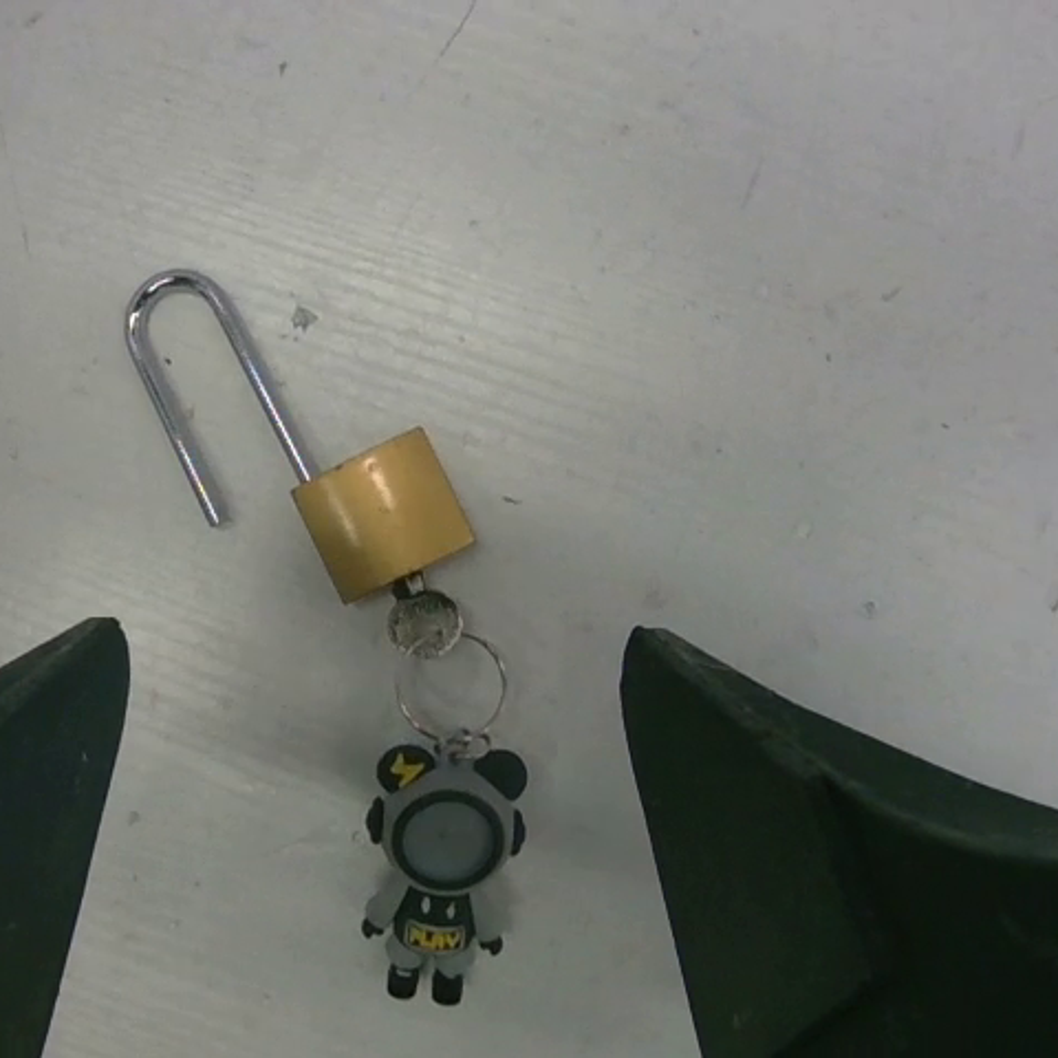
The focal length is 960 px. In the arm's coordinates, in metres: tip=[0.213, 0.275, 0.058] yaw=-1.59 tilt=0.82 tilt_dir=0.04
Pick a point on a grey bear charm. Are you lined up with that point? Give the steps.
Grey bear charm: at (448, 832)
Spot straight below the gripper: (393, 603)
Offset right in the picture ≈ 0.012 m
Offset up in the picture ≈ -0.043 m
Picture right, in the arm's axes = (cos(yaw), sin(yaw)) = (cos(-1.59), sin(-1.59)) = (-0.019, -1.000)
Picture up, in the arm's axes = (-sin(yaw), cos(yaw)) = (1.000, -0.019)
Move = offset right × picture right + offset up × picture up = 0.012 × (-0.019, -1.000) + (-0.043) × (1.000, -0.019) = (-0.043, -0.011) m
New position = tip + move = (0.213, 0.275) + (-0.043, -0.011) = (0.170, 0.264) m
Length of the move = √((-0.043)² + (-0.011)²) = 0.044 m
Lined up (within 0.02 m)? 0.044 ≥ 0.02, so no
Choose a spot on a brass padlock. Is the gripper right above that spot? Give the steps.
Brass padlock: at (382, 512)
Spot straight below the gripper: (393, 603)
Offset right in the picture ≈ -0.001 m
Offset up in the picture ≈ 0.019 m
Picture right, in the arm's axes = (cos(yaw), sin(yaw)) = (cos(-1.59), sin(-1.59)) = (-0.019, -1.000)
Picture up, in the arm's axes = (-sin(yaw), cos(yaw)) = (1.000, -0.019)
Move = offset right × picture right + offset up × picture up = -0.001 × (-0.019, -1.000) + 0.019 × (1.000, -0.019) = (0.019, 0.001) m
New position = tip + move = (0.213, 0.275) + (0.019, 0.001) = (0.232, 0.276) m
Length of the move = √(0.019² + 0.001²) = 0.019 m
Lined up (within 0.02 m)? 0.019 < 0.02, so yes
